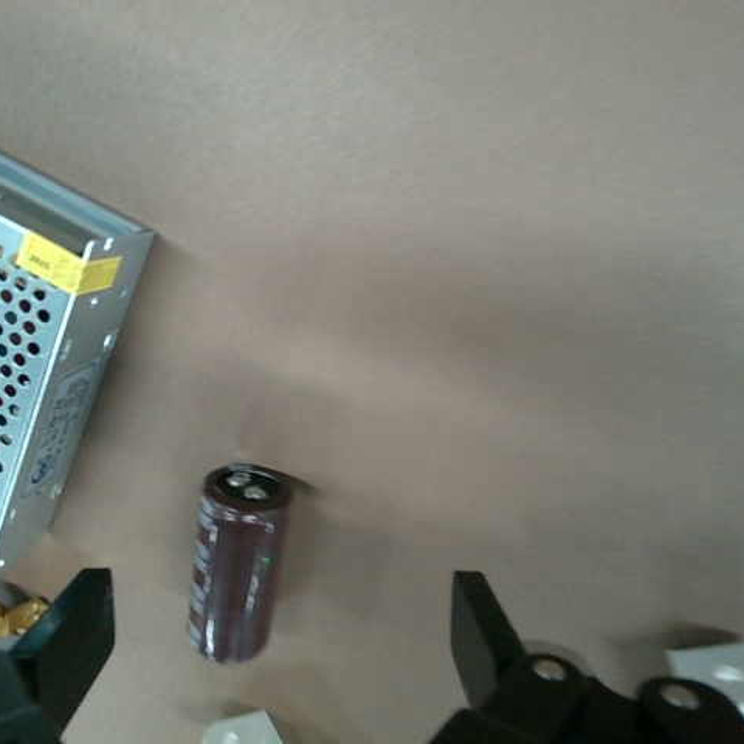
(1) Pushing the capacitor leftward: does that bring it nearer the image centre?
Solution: no
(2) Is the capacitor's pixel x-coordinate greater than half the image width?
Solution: no
